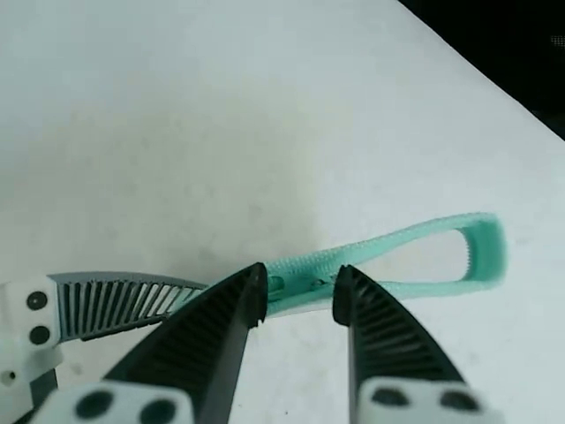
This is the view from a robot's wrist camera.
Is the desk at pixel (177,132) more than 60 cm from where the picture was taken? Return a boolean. false
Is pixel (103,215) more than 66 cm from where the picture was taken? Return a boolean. false
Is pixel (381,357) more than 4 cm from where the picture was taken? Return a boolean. true
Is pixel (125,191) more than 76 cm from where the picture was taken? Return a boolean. false
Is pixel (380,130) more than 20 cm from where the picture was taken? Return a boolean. true
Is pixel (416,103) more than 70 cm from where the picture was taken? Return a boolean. false
